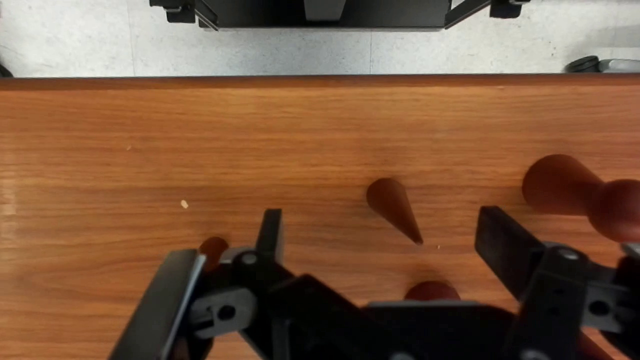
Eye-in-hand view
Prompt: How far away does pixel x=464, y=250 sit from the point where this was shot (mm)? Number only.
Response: 227

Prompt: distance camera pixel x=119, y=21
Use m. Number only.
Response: 0.905

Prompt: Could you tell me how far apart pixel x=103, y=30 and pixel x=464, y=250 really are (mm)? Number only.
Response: 1017

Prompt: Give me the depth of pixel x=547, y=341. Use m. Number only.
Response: 0.074

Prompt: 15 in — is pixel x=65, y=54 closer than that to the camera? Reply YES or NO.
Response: NO

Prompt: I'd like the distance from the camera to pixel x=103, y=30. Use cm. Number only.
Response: 91.0

